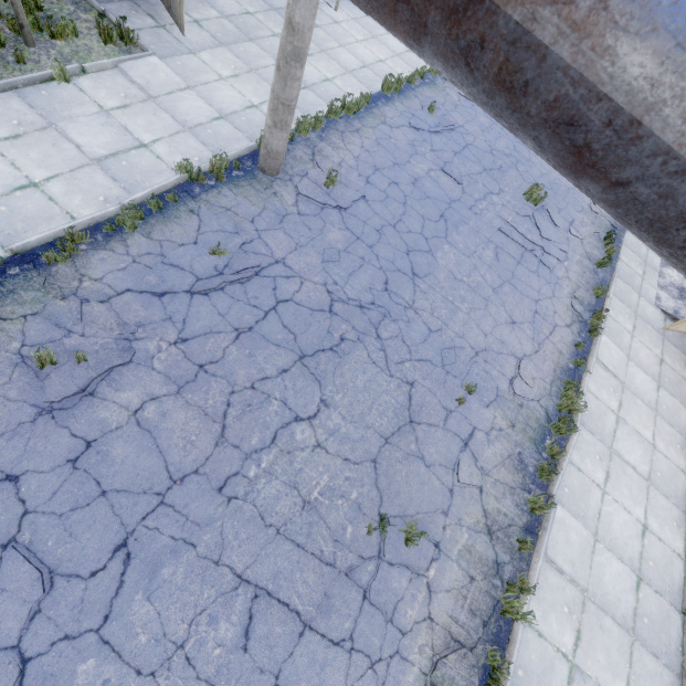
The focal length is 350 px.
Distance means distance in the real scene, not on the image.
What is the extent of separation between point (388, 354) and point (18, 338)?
17.8ft

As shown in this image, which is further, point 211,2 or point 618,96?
point 211,2

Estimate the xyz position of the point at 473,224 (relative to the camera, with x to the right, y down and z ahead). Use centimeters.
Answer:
(343, -312, 931)

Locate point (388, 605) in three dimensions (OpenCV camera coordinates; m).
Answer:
(0.60, 3.48, 4.70)

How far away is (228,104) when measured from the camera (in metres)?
8.01

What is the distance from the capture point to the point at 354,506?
5.14m

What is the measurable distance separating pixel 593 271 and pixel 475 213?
13.5ft

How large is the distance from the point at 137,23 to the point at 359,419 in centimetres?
1027

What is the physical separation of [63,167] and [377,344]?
20.0 feet

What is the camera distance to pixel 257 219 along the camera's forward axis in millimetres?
6847

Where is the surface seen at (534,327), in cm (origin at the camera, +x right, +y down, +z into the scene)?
(449, -37, 833)

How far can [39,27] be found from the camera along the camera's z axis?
6908mm

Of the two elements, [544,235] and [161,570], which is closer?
[161,570]

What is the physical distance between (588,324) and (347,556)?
836 cm

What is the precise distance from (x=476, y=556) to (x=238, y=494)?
12.3 feet

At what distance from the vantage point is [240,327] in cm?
573

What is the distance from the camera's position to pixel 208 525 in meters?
4.42

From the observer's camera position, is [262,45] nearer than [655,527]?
No

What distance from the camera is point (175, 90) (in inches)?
299

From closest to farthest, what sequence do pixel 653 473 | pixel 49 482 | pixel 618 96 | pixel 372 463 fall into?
pixel 618 96 < pixel 49 482 < pixel 372 463 < pixel 653 473

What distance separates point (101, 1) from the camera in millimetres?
8020

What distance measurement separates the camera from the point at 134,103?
7.03m

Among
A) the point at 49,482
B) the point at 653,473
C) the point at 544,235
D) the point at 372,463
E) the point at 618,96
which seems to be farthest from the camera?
the point at 544,235
